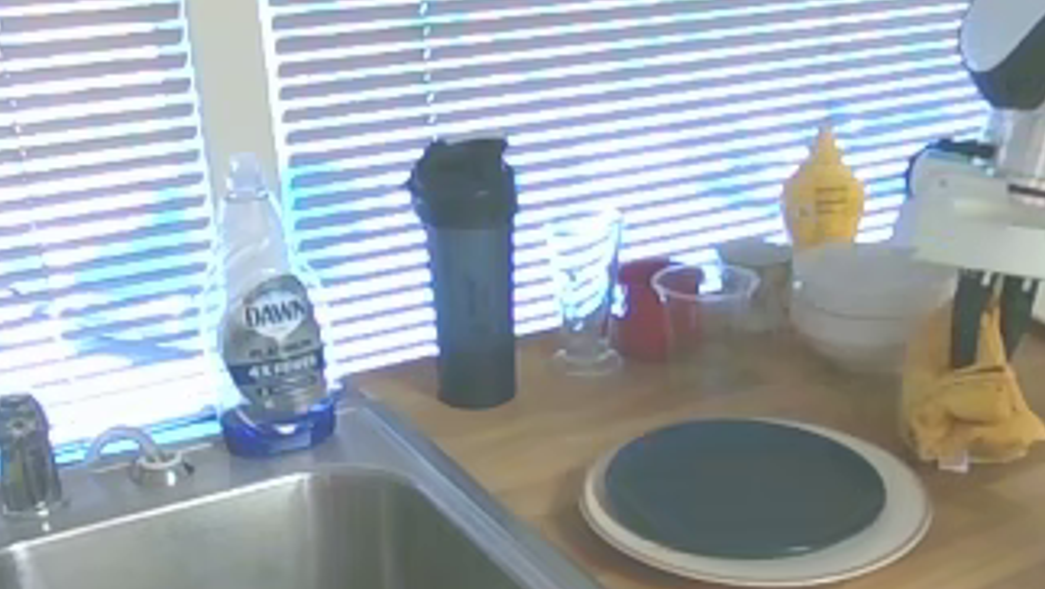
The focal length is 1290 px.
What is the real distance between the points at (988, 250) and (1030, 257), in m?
0.038
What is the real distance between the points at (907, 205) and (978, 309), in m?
0.108
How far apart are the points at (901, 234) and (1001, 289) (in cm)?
11.3
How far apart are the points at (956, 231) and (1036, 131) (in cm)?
9.3
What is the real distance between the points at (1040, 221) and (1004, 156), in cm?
6.7
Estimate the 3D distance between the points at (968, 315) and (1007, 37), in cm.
25.8
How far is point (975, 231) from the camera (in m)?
1.007
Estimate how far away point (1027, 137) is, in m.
0.972
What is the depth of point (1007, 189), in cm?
99.9
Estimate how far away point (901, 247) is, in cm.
100.7
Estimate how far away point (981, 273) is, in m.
1.027
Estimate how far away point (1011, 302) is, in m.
1.041
